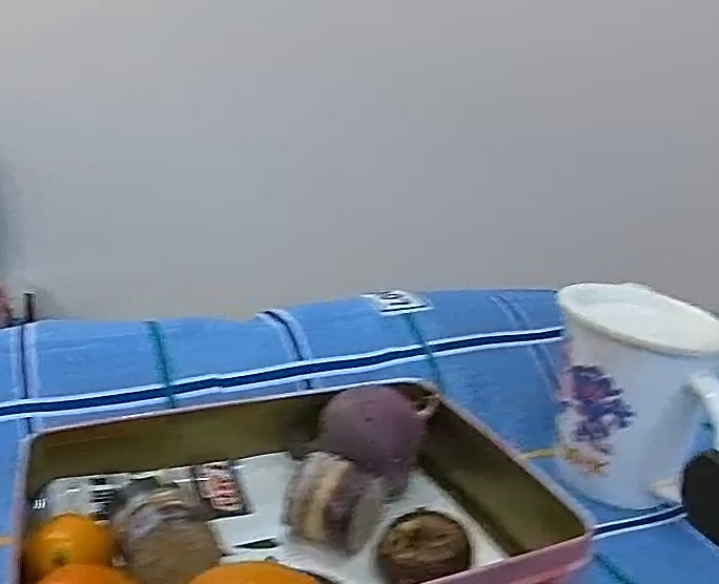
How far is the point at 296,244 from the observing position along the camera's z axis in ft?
4.514

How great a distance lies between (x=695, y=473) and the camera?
130 mm

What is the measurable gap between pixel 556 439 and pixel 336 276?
101.9 centimetres

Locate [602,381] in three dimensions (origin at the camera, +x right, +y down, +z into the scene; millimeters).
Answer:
(119, 38, 298)

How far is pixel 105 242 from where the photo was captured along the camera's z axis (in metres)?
1.507

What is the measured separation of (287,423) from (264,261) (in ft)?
3.651

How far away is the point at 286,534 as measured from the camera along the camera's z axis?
0.269 metres

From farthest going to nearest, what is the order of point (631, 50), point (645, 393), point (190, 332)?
point (631, 50) → point (190, 332) → point (645, 393)

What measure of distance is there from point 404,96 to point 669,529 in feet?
3.511

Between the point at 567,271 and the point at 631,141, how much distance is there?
0.289 meters

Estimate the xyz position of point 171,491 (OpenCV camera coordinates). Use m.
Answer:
(-0.073, 0.077, 0.237)

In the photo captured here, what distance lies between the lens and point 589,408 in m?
0.308

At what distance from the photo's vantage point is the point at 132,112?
4.613 feet

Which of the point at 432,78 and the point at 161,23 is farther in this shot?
the point at 161,23

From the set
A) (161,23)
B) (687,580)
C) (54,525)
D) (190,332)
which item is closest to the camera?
(54,525)

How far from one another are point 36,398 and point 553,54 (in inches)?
43.54

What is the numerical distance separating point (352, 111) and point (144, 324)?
99.3 centimetres

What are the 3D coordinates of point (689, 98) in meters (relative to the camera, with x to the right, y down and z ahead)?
(0.616, -0.393, 1.063)

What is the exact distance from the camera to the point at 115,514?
0.222m

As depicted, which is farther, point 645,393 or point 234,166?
point 234,166

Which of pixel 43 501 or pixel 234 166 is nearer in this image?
pixel 43 501

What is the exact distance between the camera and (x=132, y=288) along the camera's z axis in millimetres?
1518

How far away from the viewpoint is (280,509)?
0.287 m
